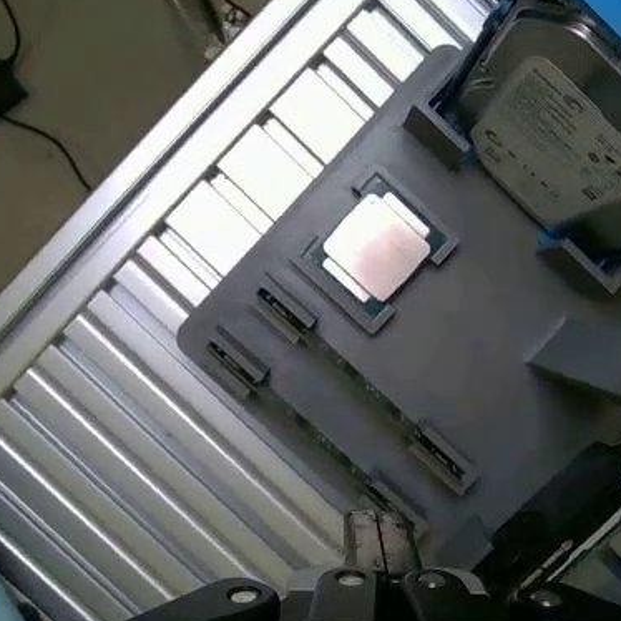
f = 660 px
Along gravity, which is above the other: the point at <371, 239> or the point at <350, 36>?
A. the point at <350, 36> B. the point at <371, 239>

B

